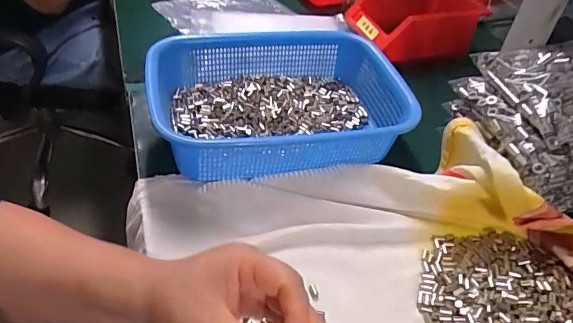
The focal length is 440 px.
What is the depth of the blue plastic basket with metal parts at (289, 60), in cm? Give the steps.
Edge pixels: (148, 110), (414, 94)
True size ~ 31.2 cm
Size in pixels = sqrt((414 - 148)**2 + (110 - 94)**2) = 266 px
Depth = focal length * true size / size in pixels = 440 * 31.2 / 266 = 51.6 cm
